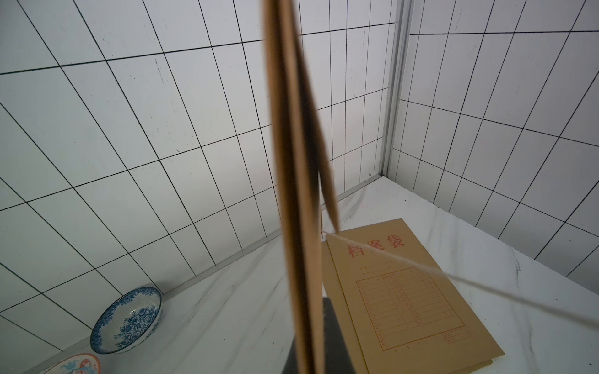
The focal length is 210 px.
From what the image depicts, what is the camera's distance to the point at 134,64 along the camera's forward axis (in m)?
0.34

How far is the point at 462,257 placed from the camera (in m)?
0.50

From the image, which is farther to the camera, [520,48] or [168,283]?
[168,283]

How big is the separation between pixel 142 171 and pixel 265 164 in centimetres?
24.7

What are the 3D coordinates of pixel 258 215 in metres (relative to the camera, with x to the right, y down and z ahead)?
(-0.113, 0.076, 0.594)

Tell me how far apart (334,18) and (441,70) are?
31.0 centimetres

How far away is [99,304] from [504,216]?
98.8 cm

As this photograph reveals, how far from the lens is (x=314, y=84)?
1.685ft

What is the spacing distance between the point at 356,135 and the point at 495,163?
1.192 feet

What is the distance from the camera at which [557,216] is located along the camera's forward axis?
1.456ft

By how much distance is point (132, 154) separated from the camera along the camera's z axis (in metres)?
0.39

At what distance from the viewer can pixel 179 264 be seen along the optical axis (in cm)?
53.3

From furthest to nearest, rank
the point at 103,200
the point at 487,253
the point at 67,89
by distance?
the point at 487,253 > the point at 103,200 > the point at 67,89

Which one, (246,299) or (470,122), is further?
(470,122)

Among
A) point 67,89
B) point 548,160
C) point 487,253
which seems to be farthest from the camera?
point 487,253

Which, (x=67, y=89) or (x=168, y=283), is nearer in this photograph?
(x=67, y=89)

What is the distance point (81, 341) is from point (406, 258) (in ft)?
2.45

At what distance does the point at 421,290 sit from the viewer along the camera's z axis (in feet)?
1.47

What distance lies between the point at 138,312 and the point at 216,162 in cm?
34.4

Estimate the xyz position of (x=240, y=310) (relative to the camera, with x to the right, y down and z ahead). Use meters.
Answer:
(-0.127, 0.250, 0.461)

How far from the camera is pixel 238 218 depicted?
0.57 meters

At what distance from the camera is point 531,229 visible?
1.615 ft

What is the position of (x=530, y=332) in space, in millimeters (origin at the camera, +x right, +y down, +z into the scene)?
(427, 253, 366)
